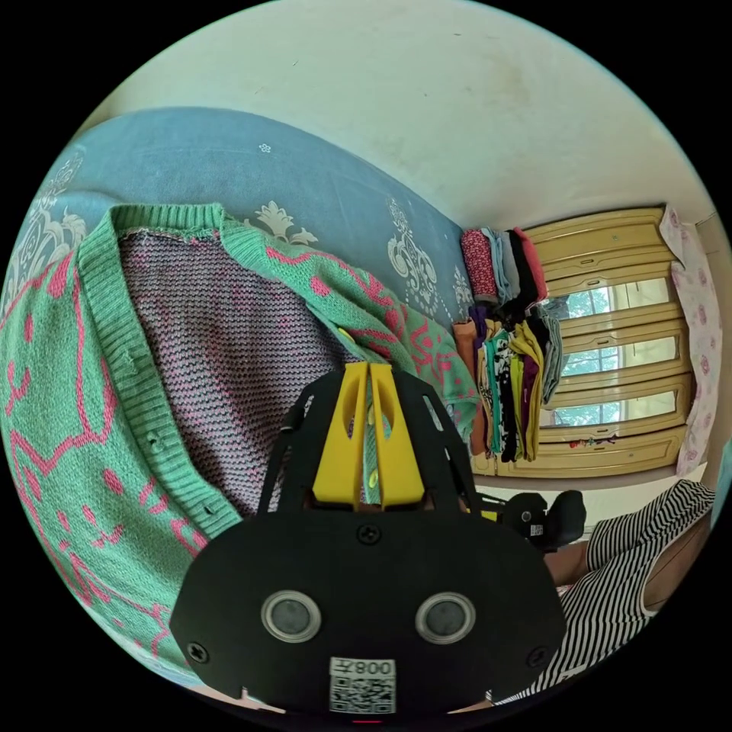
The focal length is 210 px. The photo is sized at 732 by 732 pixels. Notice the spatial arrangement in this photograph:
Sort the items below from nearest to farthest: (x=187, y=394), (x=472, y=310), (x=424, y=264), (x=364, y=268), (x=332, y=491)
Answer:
1. (x=332, y=491)
2. (x=187, y=394)
3. (x=364, y=268)
4. (x=424, y=264)
5. (x=472, y=310)

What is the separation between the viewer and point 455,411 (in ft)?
1.824

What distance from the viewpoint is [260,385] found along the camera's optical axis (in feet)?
0.729

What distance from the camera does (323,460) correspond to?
71 millimetres

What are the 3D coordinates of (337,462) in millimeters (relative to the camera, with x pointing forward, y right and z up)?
(72, -11, -32)

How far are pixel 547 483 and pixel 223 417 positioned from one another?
238.7 cm

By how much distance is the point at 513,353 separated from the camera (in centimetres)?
56.7

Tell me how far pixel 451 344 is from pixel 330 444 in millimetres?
542

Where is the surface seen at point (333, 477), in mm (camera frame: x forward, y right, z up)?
(67, -12, -36)

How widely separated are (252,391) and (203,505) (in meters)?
0.136

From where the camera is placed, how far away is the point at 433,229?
0.706 metres

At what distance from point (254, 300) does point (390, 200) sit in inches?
20.63

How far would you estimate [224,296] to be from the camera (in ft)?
0.655

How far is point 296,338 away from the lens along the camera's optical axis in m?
0.257

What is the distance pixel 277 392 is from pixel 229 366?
2.56 inches

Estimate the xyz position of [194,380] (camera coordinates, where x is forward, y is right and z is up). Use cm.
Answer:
(16.2, -16.7, -0.7)

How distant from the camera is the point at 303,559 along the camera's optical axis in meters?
0.040

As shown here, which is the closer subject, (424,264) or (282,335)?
(282,335)

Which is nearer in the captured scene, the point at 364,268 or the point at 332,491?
the point at 332,491

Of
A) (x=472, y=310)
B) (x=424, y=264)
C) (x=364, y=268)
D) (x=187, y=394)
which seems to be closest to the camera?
(x=187, y=394)

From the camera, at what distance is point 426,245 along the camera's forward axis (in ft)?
2.048

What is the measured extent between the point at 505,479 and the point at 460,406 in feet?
5.853

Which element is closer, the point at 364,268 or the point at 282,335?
the point at 282,335
